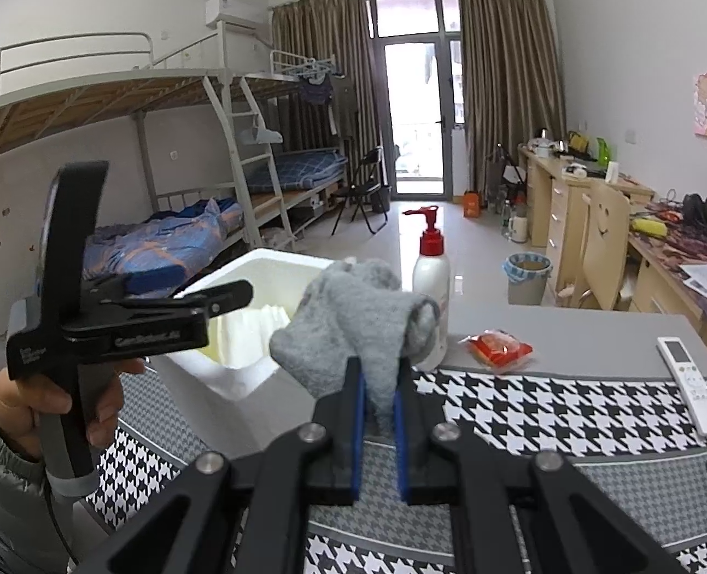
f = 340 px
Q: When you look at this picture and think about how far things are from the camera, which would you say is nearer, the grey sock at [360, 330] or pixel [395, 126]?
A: the grey sock at [360, 330]
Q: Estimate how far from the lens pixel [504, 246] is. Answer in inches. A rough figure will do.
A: 99 inches
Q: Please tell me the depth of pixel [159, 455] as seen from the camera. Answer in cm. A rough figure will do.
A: 31 centimeters
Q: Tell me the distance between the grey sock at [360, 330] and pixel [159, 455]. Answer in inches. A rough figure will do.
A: 14 inches
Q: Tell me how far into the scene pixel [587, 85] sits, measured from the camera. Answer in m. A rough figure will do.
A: 1.95 meters
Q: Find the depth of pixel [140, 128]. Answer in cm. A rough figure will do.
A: 206 centimeters
